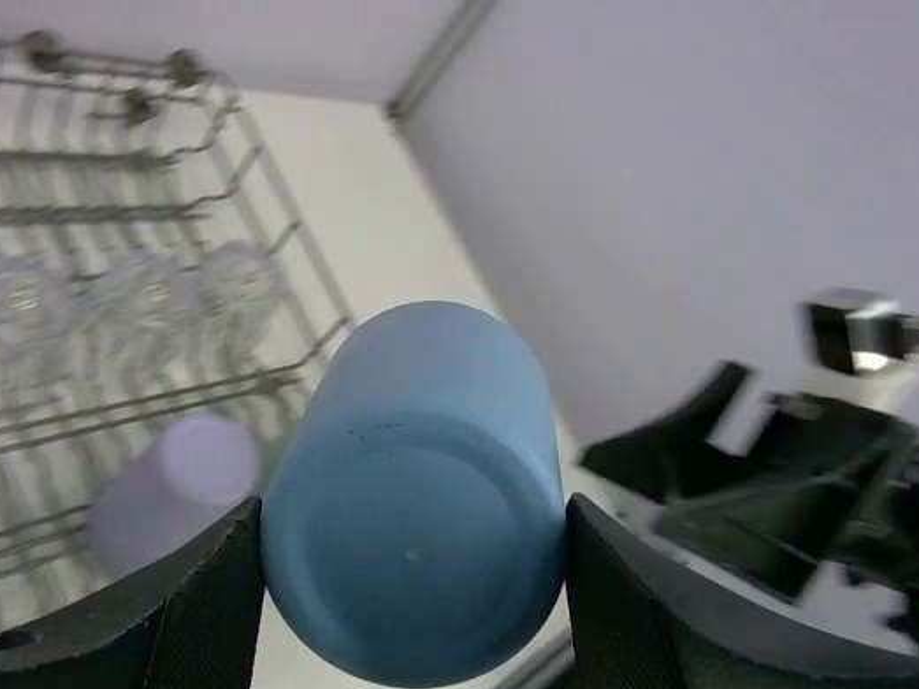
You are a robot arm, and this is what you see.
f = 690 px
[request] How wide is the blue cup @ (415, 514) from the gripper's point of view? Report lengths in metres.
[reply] about 0.056 m
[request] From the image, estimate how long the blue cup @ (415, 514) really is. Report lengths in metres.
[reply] about 0.088 m
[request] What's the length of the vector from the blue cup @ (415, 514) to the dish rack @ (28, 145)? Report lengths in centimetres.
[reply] about 61.6 cm
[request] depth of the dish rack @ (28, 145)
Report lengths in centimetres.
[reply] about 58.1 cm
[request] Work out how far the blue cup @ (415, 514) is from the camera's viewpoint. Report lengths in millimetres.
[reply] about 129 mm
